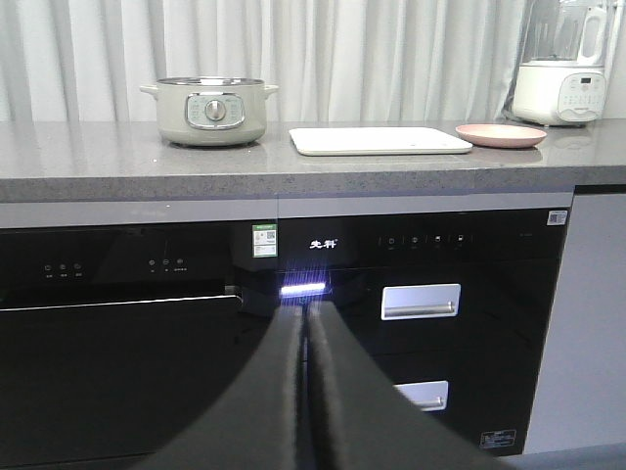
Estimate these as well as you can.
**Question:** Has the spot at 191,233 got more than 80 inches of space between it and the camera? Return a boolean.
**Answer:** False

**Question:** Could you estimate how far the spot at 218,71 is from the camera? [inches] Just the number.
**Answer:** 54.4

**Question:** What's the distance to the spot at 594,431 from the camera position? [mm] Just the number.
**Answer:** 1187

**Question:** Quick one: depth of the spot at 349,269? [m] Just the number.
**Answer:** 0.948

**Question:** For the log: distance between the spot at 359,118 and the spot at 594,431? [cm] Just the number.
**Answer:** 102.5

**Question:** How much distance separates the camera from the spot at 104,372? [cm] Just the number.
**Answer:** 93.5

